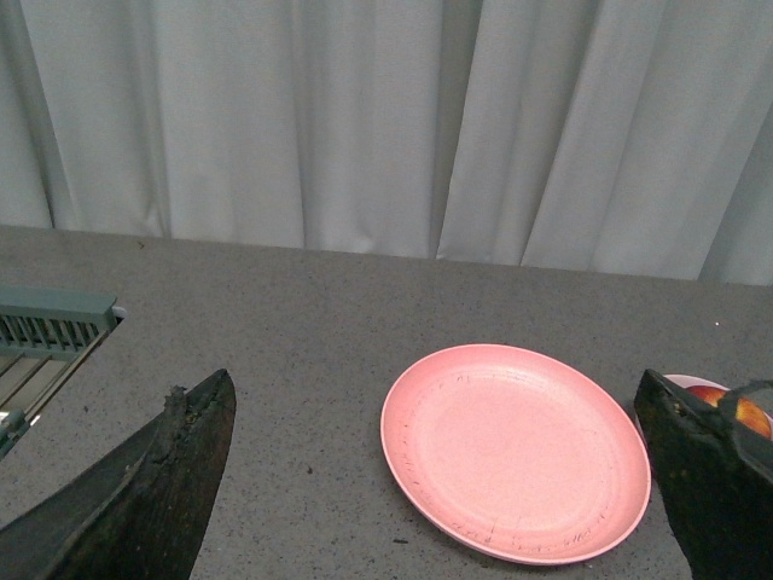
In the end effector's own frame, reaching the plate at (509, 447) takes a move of 101 millimetres to the right, 265 millimetres down and 227 millimetres forward.
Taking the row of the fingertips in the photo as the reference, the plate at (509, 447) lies below it.
